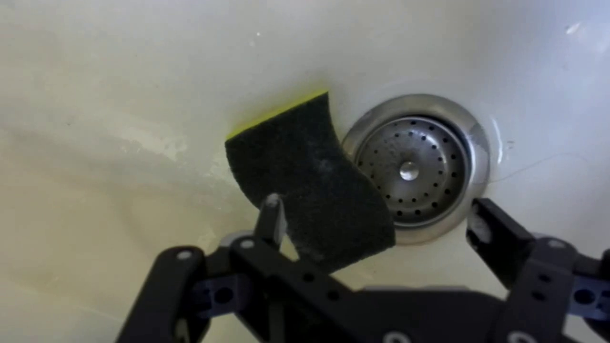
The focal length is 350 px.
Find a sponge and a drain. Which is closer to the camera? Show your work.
Sponge: pixel (289, 161), depth ≈ 21.4 cm
Drain: pixel (416, 146), depth ≈ 25.5 cm
Depths: 21.4 < 25.5
Answer: sponge
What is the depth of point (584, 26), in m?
0.215
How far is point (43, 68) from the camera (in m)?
0.213
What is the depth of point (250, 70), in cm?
21.9
